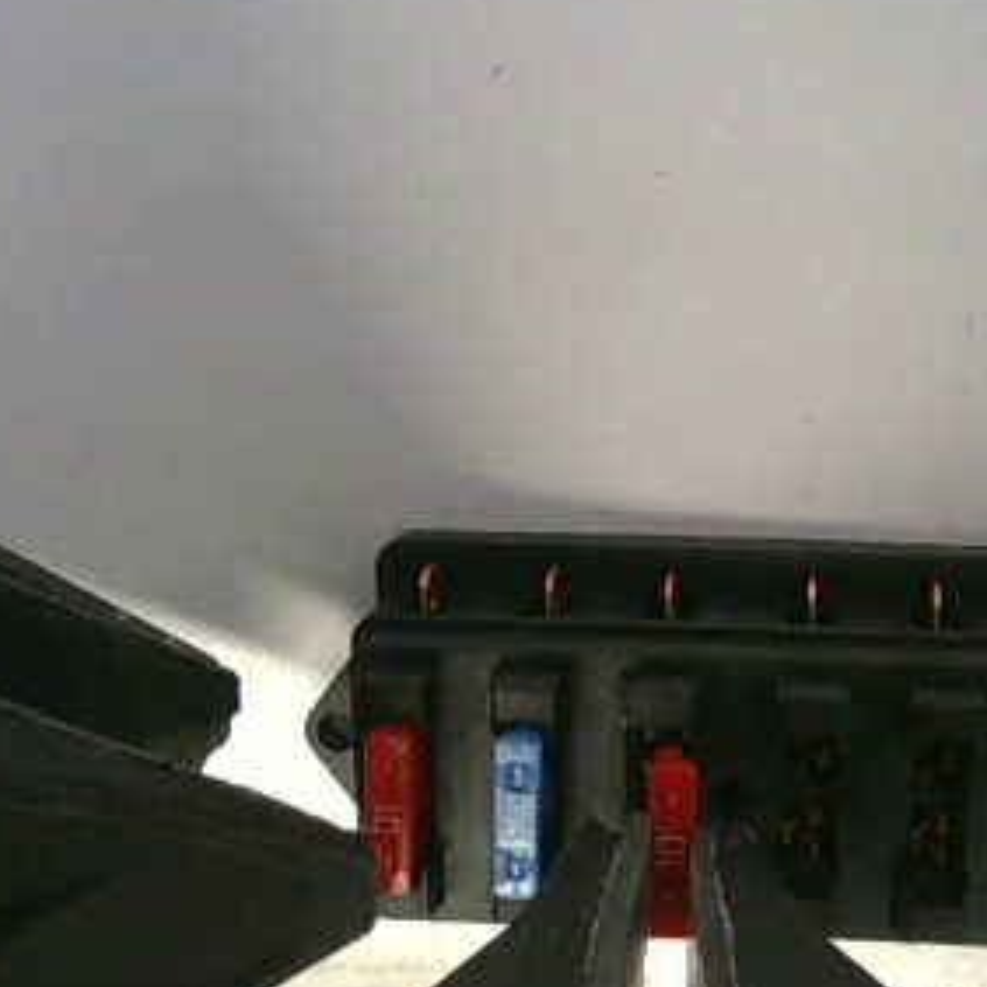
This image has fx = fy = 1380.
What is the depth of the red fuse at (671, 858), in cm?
15.0
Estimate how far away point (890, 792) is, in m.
0.158
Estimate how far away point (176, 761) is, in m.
0.168
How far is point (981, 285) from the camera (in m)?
0.170
